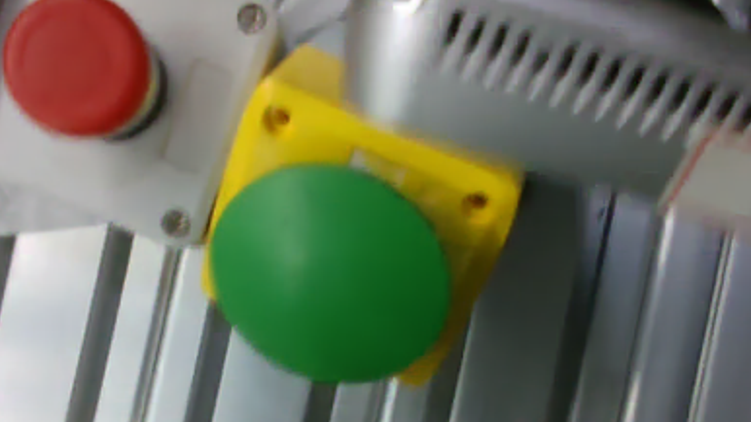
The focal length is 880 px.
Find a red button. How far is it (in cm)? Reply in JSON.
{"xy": [78, 65], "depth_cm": 20.2}
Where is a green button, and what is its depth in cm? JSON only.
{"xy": [327, 267], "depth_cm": 20.2}
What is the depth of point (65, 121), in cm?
20.4
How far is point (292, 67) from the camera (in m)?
0.22
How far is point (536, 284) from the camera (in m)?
0.30
